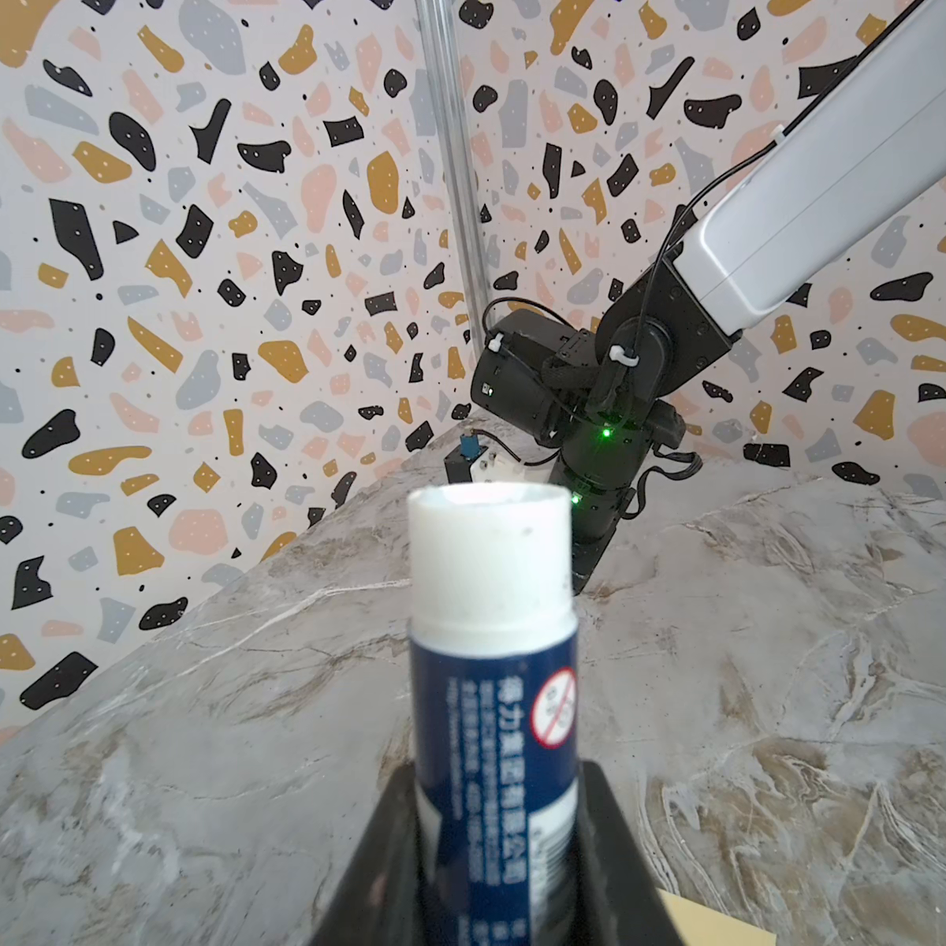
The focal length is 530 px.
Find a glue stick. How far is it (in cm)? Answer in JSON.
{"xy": [491, 534], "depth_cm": 6.7}
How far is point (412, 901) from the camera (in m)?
0.066
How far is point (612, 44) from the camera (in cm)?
59.0
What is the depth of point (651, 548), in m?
0.542
